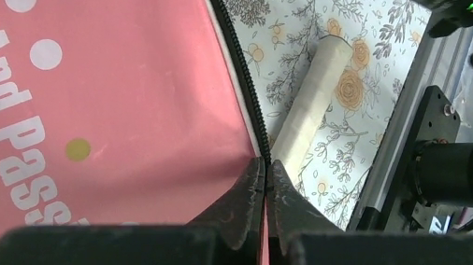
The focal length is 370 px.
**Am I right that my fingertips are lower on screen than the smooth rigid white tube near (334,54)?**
Yes.

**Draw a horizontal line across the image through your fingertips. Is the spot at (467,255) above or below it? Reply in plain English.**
The spot at (467,255) appears below the fingertips in the image.

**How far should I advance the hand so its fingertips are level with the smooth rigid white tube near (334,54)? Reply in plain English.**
Looking down the gripper's axis, the fingertips are behind the smooth rigid white tube near (334,54) by 151 mm.

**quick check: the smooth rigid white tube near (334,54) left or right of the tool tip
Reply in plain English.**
Aligning the TCP with the smooth rigid white tube near (334,54) requires a shift to the right.

